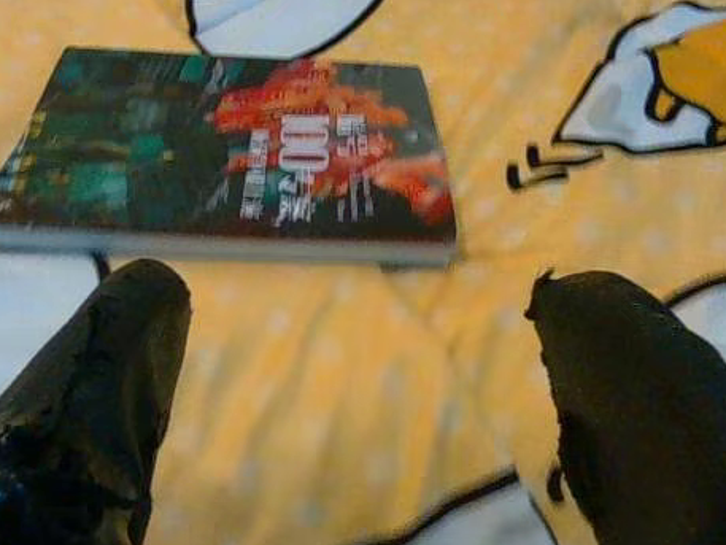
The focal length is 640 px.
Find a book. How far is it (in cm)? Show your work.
Pixel: (154, 153)
Edge pixels: (16, 147), (445, 167)
Apparent size = √((445 − 16)² + (167 − 147)²) = 429 px
Actual size ≈ 19.5 cm
Distance from the camera = focal length × actual size / apparent size = 640 × 19.5 / 429 = 29.1 cm
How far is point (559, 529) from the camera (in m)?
0.214
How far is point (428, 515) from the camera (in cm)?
21.0
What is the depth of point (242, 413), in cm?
22.1
